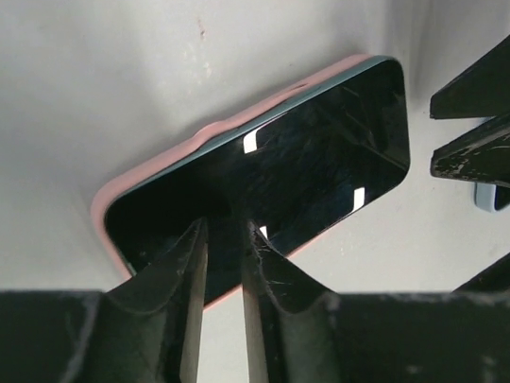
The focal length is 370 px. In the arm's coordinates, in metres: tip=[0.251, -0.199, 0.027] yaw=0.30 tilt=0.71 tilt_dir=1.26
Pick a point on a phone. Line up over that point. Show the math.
Phone: at (295, 163)
Where the gripper would land: (213, 214)
Gap right in the picture: about 0.039 m
Gap up in the picture: about 0.018 m
Picture right, in the arm's axes = (cos(yaw), sin(yaw)) = (cos(0.30), sin(0.30)) = (0.955, 0.296)
Picture up, in the arm's axes = (-sin(yaw), cos(yaw)) = (-0.296, 0.955)
Move = gap right * picture right + gap up * picture up = 0.039 * (0.955, 0.296) + 0.018 * (-0.296, 0.955) = (0.032, 0.029) m
New position = tip + move = (0.251, -0.199) + (0.032, 0.029) = (0.283, -0.170) m
Distance to move = sqrt(0.032^2 + 0.029^2) = 0.043 m
Lined up before moving (within 0.02 m)? 0.043 >= 0.02, so no
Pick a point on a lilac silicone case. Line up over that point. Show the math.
Lilac silicone case: at (123, 183)
Where the gripper would land: (213, 214)
Gap right in the picture: about -0.035 m
Gap up in the picture: about 0.018 m
Picture right, in the arm's axes = (cos(yaw), sin(yaw)) = (cos(0.30), sin(0.30)) = (0.955, 0.296)
Picture up, in the arm's axes = (-sin(yaw), cos(yaw)) = (-0.296, 0.955)
Move = gap right * picture right + gap up * picture up = -0.035 * (0.955, 0.296) + 0.018 * (-0.296, 0.955) = (-0.039, 0.007) m
New position = tip + move = (0.251, -0.199) + (-0.039, 0.007) = (0.212, -0.192) m
Distance to move = sqrt((-0.039)^2 + 0.007^2) = 0.040 m
Lined up before moving (within 0.02 m)? 0.040 >= 0.02, so no
